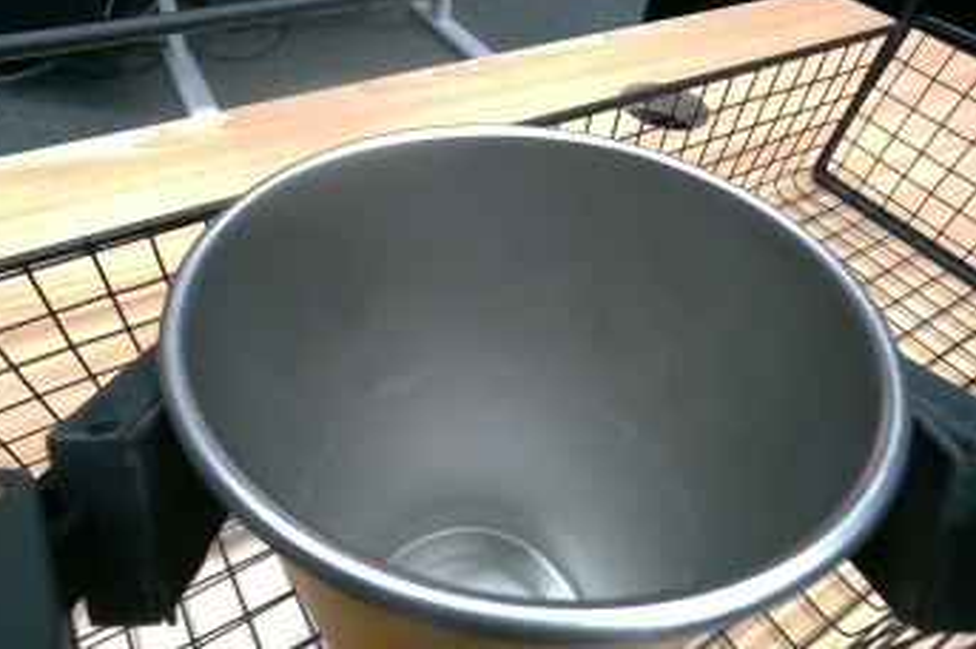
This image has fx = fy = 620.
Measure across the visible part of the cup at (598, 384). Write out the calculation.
Physical size ≈ 7.0 cm
Opposite edges: (163, 384), (903, 384)
Size in pixels = 903 - 163 = 740 px
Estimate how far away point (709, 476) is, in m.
0.087
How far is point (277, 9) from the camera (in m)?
0.123
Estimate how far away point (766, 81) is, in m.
0.371
